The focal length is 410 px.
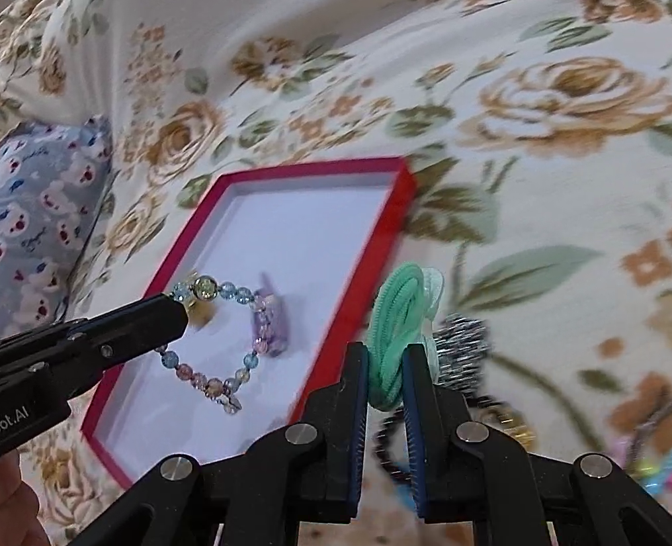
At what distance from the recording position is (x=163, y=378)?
0.312m

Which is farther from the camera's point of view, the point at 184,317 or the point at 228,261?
the point at 228,261

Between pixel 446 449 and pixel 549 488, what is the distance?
0.077 feet

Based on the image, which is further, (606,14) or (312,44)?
(312,44)

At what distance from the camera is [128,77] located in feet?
1.882

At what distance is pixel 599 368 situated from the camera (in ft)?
0.488

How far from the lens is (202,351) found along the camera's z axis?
0.307 m

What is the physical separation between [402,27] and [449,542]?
0.489 metres

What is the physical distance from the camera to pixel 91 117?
69.2 cm

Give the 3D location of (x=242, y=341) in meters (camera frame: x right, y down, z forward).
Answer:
(-0.069, 0.050, 0.289)

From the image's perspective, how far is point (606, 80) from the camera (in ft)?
0.725

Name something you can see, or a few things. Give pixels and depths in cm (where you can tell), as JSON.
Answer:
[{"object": "green hair tie", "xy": [398, 311]}, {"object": "red box", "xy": [305, 172], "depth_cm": 33.3}, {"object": "sparkly scrunchie", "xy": [461, 334], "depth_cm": 20.2}, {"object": "patterned blue pillow", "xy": [28, 218]}]

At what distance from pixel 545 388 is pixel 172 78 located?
0.627 metres

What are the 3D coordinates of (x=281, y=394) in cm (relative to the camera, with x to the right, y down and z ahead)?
(-3.5, 7.6, 24.6)

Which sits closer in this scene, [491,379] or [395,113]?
[491,379]

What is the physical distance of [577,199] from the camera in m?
0.197

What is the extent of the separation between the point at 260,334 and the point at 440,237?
0.436 ft

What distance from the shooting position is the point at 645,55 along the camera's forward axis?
209 millimetres
